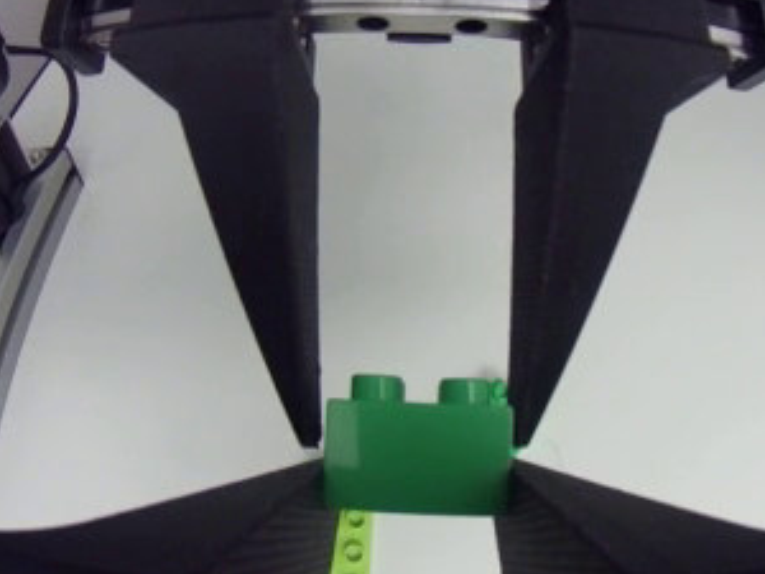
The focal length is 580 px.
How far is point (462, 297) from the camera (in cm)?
34.2
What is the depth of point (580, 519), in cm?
6.0
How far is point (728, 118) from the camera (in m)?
0.49
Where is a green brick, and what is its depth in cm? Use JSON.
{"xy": [424, 450], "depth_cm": 9.5}
